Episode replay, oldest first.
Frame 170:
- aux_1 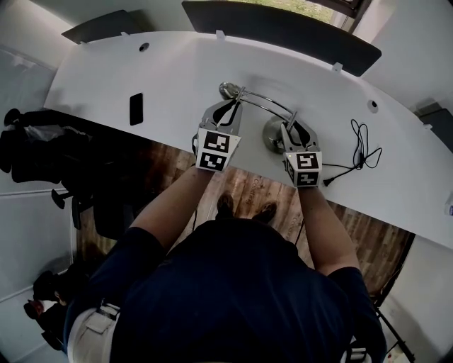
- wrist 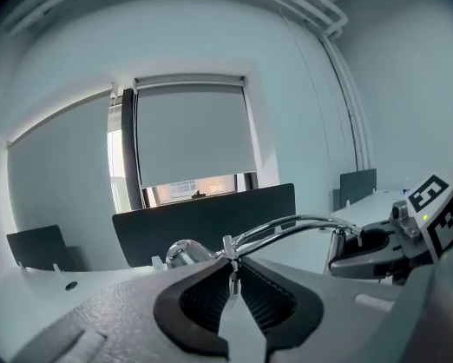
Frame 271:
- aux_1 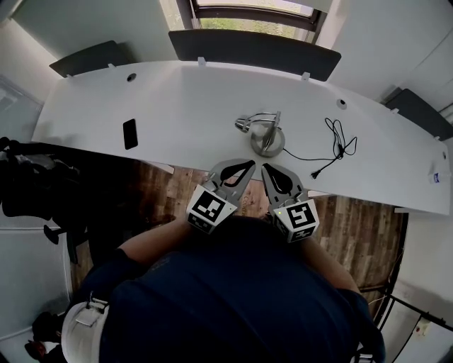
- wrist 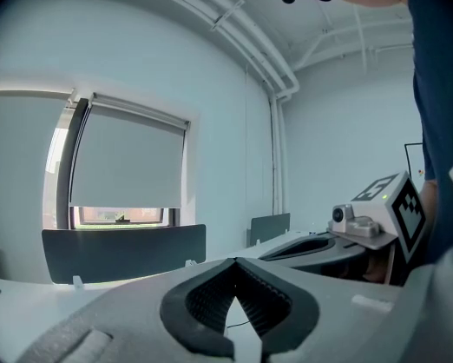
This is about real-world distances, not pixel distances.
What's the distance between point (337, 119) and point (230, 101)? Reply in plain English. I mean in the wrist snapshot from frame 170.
The segment joining point (337, 119) and point (230, 101) has a length of 92.6 centimetres.

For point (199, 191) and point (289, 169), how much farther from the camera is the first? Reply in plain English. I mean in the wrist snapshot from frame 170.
From the camera, point (199, 191) is more distant than point (289, 169) by 40.6 centimetres.

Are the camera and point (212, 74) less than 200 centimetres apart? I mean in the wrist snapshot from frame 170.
Yep

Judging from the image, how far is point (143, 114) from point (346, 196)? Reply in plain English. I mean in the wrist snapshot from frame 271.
Point (143, 114) and point (346, 196) sit about 207.9 centimetres from each other.

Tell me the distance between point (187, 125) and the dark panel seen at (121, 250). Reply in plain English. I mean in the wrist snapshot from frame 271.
From point (187, 125) to the dark panel seen at (121, 250) it is 96.1 centimetres.

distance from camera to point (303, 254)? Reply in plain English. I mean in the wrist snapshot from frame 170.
Seen from the camera, point (303, 254) lies at a depth of 40.5 centimetres.

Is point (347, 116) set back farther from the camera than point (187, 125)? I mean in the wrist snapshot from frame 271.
Yep

